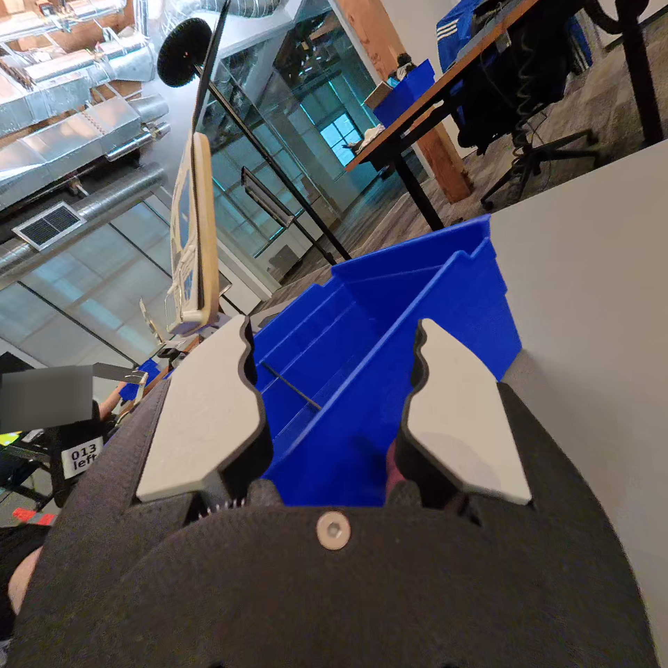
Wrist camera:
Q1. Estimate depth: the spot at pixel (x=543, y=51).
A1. around 135 centimeters

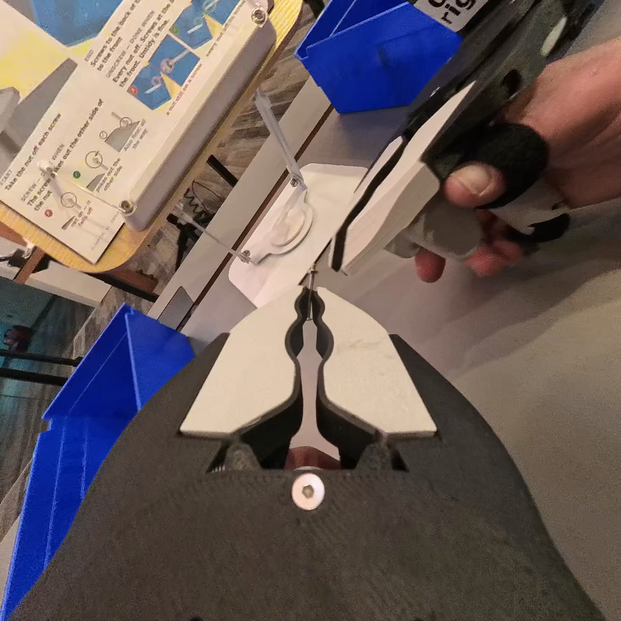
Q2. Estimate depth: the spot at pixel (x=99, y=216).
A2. around 23 centimeters

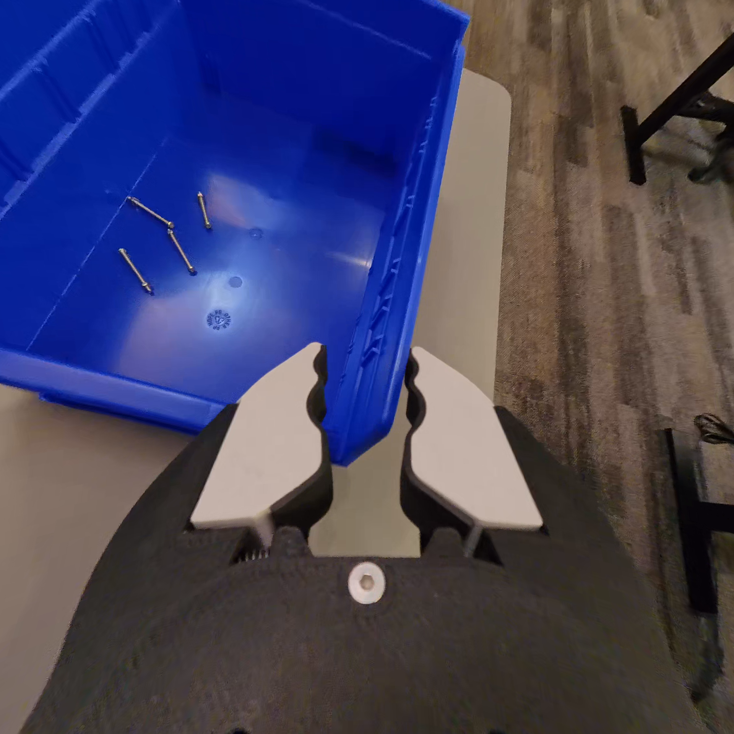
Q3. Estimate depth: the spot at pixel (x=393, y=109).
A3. around 25 centimeters

